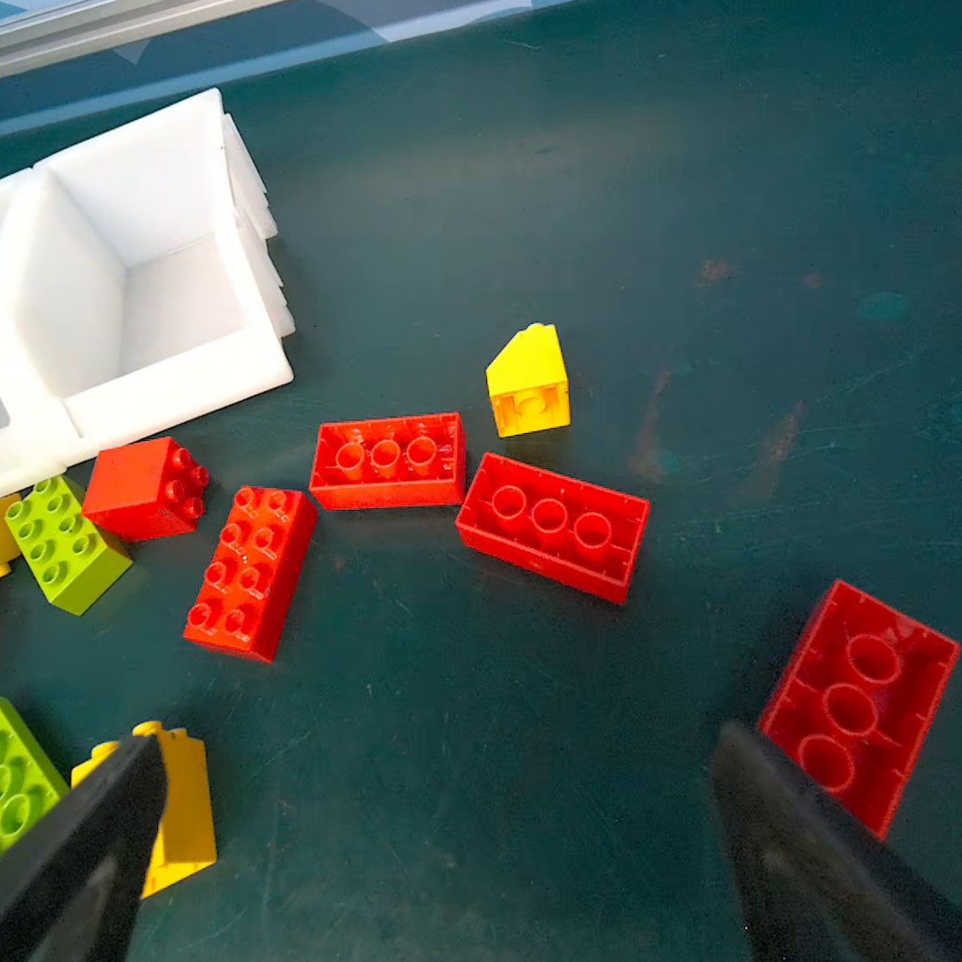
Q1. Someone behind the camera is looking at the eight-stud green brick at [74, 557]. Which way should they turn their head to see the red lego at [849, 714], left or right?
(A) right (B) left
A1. A

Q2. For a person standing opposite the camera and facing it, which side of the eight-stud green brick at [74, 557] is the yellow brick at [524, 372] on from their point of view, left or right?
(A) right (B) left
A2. B

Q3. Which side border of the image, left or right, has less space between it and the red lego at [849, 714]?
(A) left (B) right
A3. B

